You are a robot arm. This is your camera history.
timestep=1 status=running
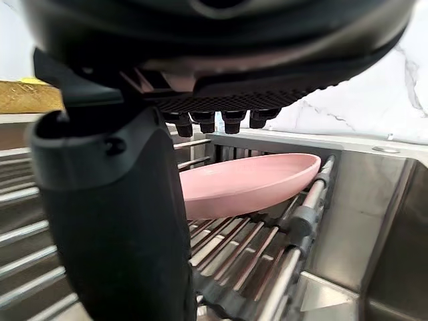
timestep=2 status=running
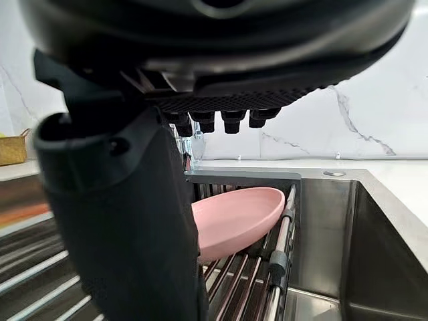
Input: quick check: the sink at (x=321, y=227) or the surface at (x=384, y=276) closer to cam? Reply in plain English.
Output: That's the surface at (x=384, y=276).
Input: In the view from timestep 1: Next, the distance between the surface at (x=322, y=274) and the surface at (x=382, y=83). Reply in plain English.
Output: I'd say 0.335 m.
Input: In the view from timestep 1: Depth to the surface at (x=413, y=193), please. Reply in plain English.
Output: The surface at (x=413, y=193) sits about 0.209 m away.
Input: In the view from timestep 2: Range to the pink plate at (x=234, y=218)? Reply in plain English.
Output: I'd say 0.298 m.
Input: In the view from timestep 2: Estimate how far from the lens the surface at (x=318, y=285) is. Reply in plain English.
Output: The camera is 0.328 m from the surface at (x=318, y=285).
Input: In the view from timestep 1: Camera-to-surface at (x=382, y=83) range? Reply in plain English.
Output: I'd say 0.346 m.
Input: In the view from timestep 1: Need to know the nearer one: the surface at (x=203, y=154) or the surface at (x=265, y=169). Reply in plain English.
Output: Pretty sure it's the surface at (x=265, y=169).
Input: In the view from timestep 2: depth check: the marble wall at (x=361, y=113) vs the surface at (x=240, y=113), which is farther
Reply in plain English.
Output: The marble wall at (x=361, y=113).
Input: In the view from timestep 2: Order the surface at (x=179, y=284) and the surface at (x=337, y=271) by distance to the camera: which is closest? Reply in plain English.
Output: Pretty sure it's the surface at (x=179, y=284).
